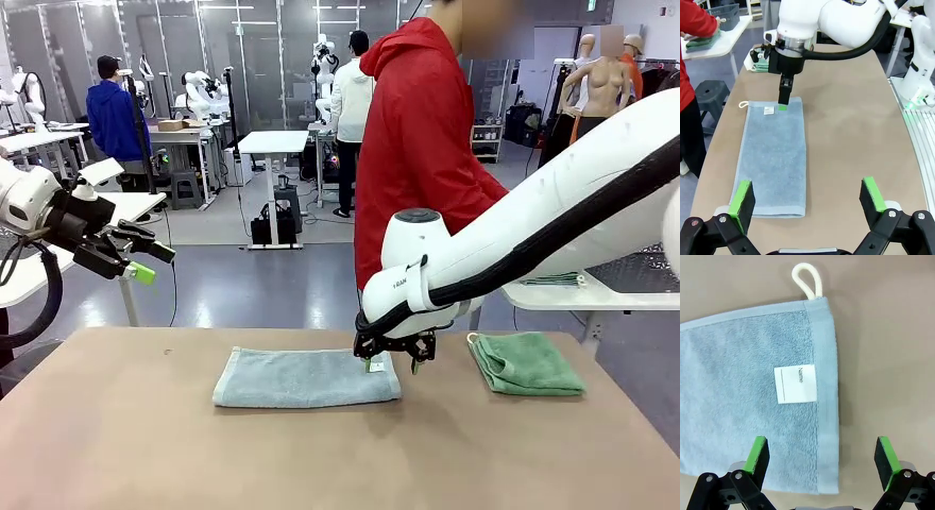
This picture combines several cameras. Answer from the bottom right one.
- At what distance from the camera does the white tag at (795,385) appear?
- 6.6 inches
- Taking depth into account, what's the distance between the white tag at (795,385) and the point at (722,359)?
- 3.0 inches
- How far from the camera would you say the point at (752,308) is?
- 6.3 inches
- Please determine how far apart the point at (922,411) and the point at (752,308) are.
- 7.4 inches
